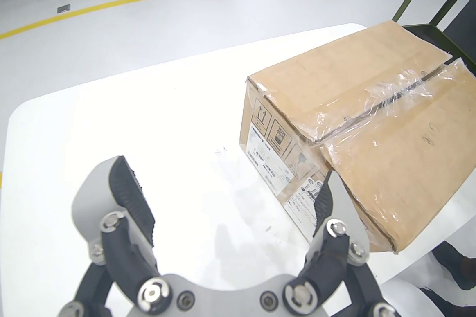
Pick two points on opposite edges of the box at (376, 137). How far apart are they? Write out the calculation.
Physical size ≈ 24.4 cm
Endpoints: (312, 50), (434, 216)
Apparent size = sqrt((434 - 312)^2 + (216 - 50)^2) = 206 px
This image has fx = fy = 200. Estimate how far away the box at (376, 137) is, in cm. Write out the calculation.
Depth = focal length * physical size / apparent size = 200 * 24.4 / 206 = 23.7 cm
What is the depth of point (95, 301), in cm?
6.8
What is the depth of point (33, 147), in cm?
36.7
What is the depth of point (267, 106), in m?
0.236
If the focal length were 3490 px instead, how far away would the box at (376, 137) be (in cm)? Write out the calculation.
Depth = focal length * physical size / apparent size = 3490 * 24.4 / 206 = 413.4 cm
